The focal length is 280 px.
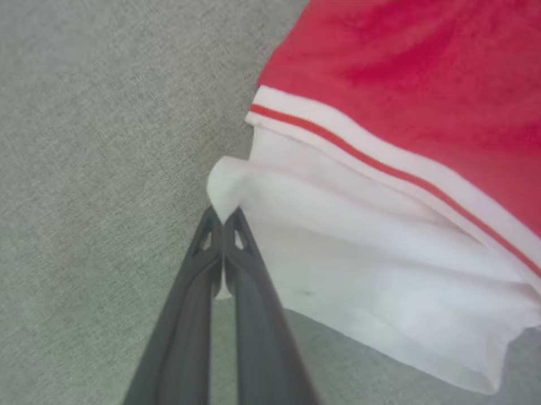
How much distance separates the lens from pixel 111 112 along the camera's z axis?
5.13 inches

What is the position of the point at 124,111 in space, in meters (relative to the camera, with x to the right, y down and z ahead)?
(-0.074, -0.047, 0.130)

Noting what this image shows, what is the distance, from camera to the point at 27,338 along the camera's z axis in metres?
0.13

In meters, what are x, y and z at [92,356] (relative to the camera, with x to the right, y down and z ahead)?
(-0.088, 0.078, 0.127)

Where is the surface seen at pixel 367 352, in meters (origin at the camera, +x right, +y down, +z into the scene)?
(0.043, 0.068, 0.131)

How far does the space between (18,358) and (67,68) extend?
0.16 m

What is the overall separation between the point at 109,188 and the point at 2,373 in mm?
119

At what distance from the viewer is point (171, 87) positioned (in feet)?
0.43

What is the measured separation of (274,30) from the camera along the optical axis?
0.430 ft

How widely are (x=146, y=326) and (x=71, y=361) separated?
1.83 inches

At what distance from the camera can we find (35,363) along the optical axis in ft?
0.41

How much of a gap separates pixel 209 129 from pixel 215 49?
0.04m

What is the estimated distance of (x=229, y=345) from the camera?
127mm

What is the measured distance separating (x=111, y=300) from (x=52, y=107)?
108 mm

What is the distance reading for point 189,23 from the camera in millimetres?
132

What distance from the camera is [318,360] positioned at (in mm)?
130

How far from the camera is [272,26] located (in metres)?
0.13

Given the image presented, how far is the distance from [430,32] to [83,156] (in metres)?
0.18
